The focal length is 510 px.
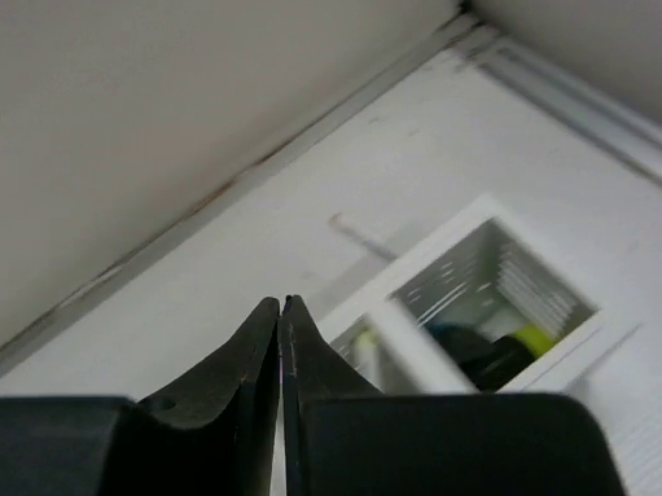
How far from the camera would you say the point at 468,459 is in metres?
0.03

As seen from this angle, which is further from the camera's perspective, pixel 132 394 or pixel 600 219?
pixel 132 394

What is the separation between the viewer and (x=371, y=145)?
50.3 centimetres

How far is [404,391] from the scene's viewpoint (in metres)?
0.29

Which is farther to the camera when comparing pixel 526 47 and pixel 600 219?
pixel 526 47

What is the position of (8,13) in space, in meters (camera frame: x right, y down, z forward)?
(-0.213, -0.155, 0.321)

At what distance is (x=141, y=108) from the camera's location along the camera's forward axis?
0.42m

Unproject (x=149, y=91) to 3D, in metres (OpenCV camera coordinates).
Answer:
(-0.152, -0.132, 0.419)

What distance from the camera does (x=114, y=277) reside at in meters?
0.51

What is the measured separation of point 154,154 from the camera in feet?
1.52

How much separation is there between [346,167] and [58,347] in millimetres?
333

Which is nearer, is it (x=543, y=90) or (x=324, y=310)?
(x=324, y=310)

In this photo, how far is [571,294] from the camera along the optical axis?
10.65 inches

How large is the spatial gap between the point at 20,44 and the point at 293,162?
25.9 centimetres

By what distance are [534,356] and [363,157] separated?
27.0 cm

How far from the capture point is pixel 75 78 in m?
0.38

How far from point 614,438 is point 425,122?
0.30m

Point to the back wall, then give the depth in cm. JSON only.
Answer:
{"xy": [143, 83], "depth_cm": 41.2}
